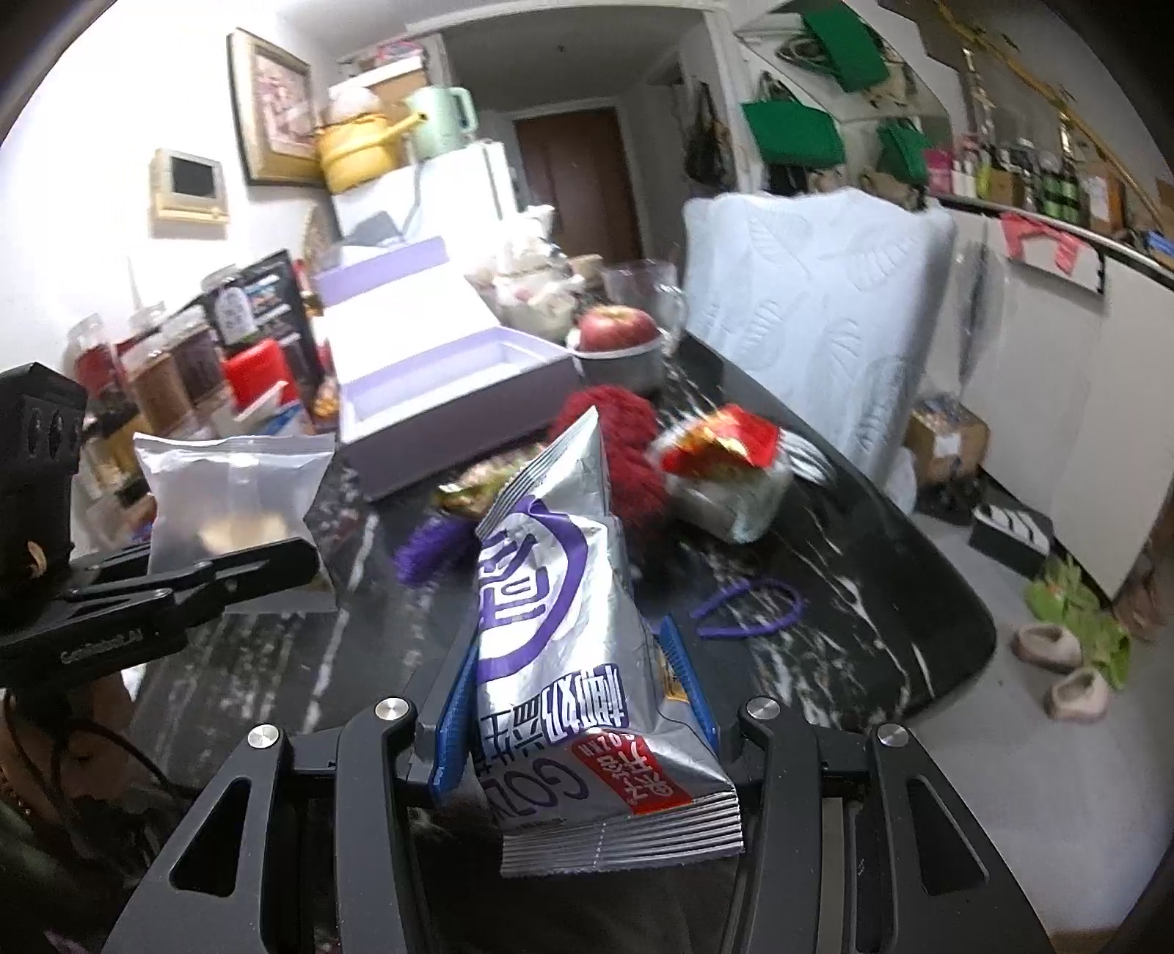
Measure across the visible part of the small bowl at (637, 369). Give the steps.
True span ≈ 8.3 cm
Edges: (573, 360), (663, 362)
Span in pixels = √((663 - 573)² + (362 - 360)²) = 90 px
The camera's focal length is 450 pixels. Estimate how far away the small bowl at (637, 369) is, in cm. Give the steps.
Depth = focal length · true span / span in pixels = 450 · 8.3 / 90 = 41.5 cm
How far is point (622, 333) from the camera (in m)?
0.378
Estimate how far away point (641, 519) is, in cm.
22.0
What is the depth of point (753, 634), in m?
0.196
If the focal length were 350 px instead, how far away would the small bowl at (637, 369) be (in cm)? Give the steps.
Depth = focal length · true span / span in pixels = 350 · 8.3 / 90 = 32.3 cm
